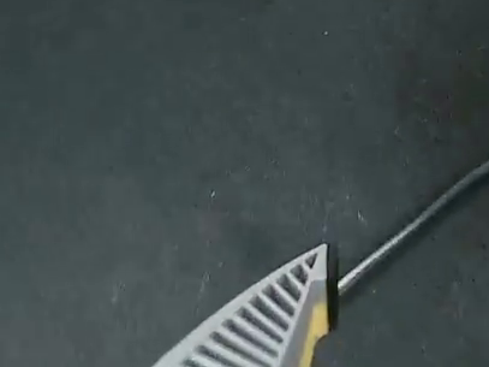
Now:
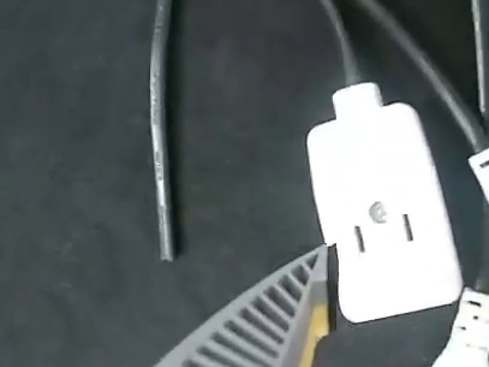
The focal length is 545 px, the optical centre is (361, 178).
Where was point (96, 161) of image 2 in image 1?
[473, 275]
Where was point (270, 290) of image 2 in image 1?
on the gripper
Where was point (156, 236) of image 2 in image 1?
out of view
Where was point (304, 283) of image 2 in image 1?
on the gripper
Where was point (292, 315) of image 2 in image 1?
on the gripper
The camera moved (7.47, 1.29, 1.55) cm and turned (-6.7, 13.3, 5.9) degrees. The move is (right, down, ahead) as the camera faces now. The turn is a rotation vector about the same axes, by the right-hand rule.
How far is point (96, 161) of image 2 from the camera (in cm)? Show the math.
Same point in image 1: (473, 275)
Lens distortion: small
Without the rotation = (473, 275) rotated by (6.7, -13.3, -5.9) degrees = (350, 204)
Shift in x = 350 − 96 = 254 px
Pixels from centre = 350 − 361 = -11 px
Depth = (focal length × move right − pixels from centre × move ahead) / shift = (545 × 7.47 − (-11) × 1.55) / 254 = (4071.15 − (-17.05)) / 254 = 4088.2 / 254 = 16.1 cm
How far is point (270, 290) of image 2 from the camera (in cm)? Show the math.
Same point in image 1: it moves with the camera, so can't triangulate
Depth ≈ 10.9 cm
